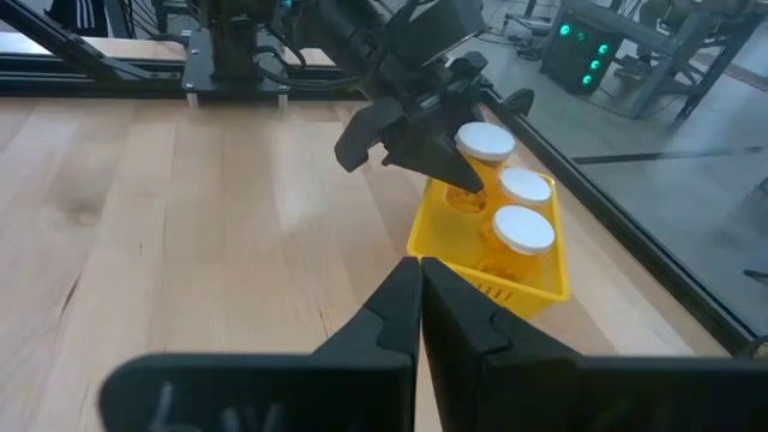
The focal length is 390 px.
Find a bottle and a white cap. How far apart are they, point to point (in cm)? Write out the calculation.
Bottle: pixel (516, 258), depth ≈ 27.9 cm
White cap: pixel (523, 229), depth ≈ 28.1 cm
Difference in the image plane ≈ 2.2 cm
Depth difference = 28.1 - 27.9 = 0.2 cm
Total distance = sqrt(difference in the image plane^2 + depth difference^2) = sqrt(2.2^2 + 0.2^2) = 2.2 cm
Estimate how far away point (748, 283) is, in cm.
179.2
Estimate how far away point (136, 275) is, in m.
0.279
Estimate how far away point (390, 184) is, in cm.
41.2
